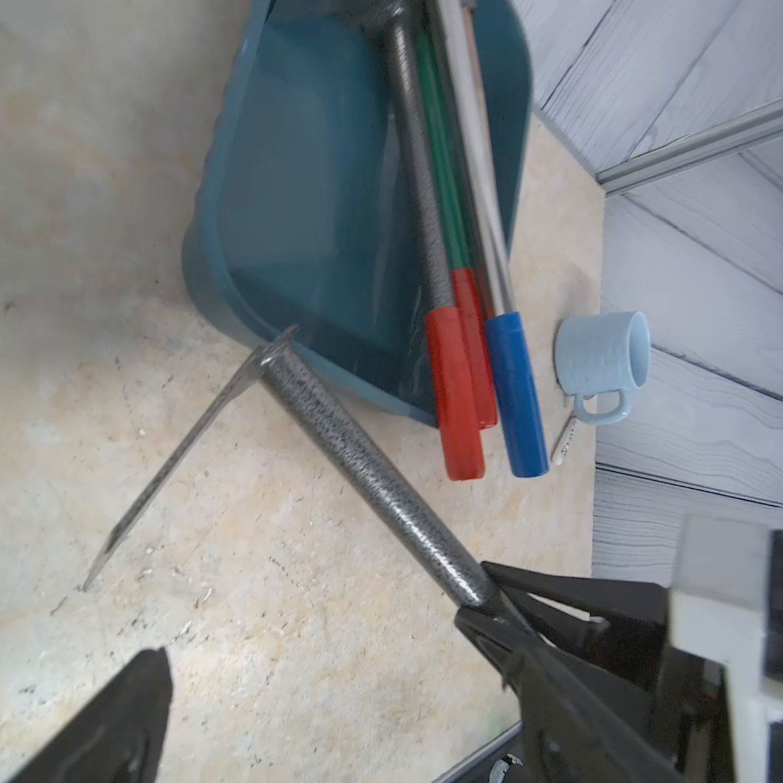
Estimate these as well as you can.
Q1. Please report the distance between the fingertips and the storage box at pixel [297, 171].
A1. Around 30.9 cm to the storage box at pixel [297, 171].

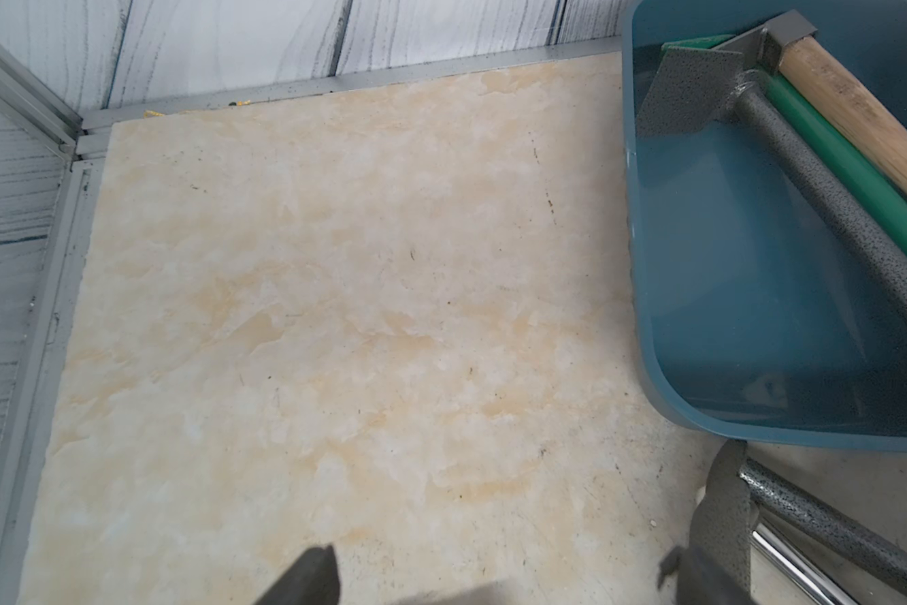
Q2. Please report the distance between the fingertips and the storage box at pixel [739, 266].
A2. Around 33.6 cm to the storage box at pixel [739, 266].

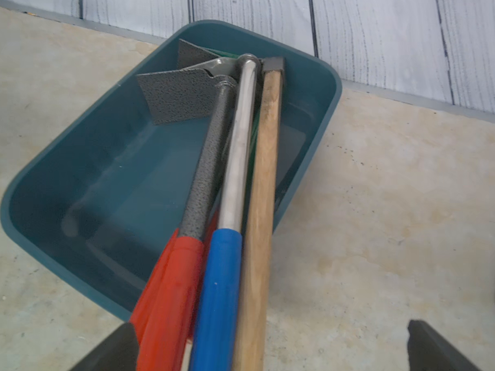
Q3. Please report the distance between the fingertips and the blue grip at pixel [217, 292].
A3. Around 10.9 cm to the blue grip at pixel [217, 292].

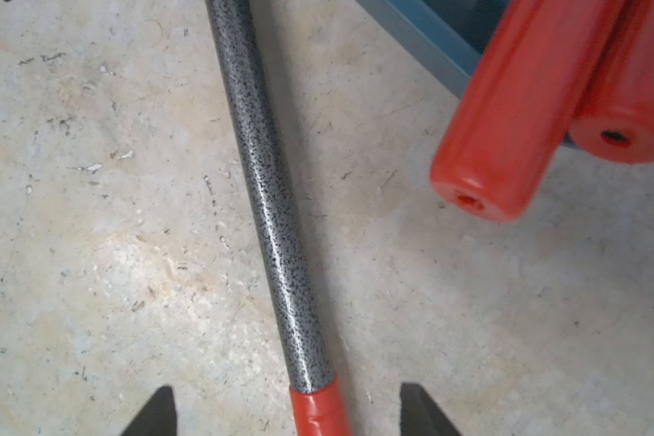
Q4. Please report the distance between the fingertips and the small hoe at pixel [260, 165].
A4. Around 9.7 cm to the small hoe at pixel [260, 165].

